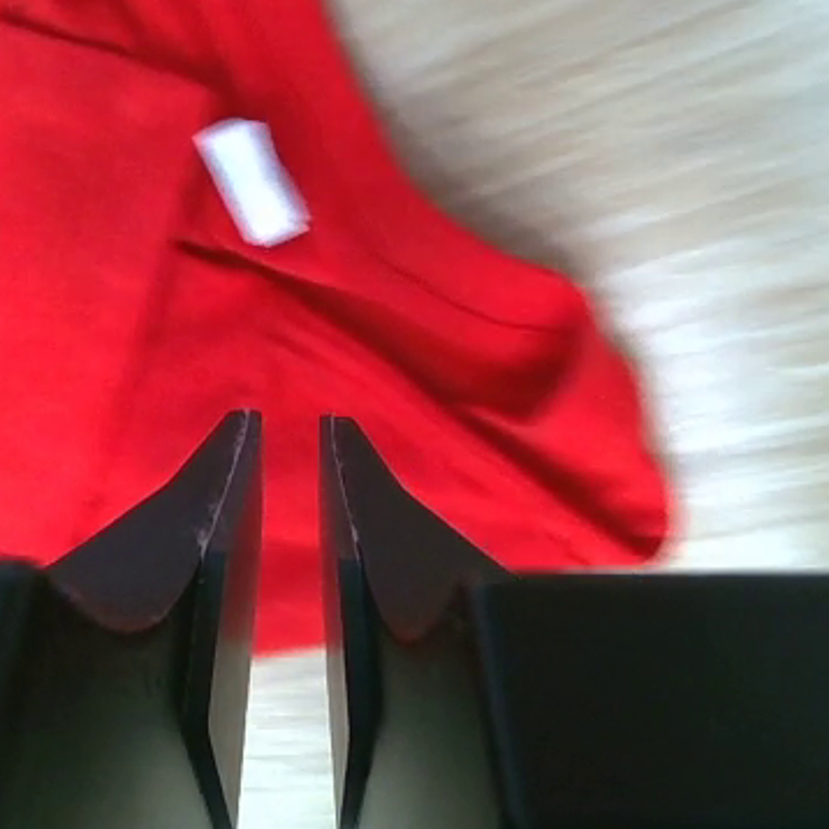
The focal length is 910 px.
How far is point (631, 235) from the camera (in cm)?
18.5
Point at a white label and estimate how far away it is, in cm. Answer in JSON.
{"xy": [260, 195], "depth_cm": 19.2}
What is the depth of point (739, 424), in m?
0.194
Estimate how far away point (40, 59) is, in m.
0.203
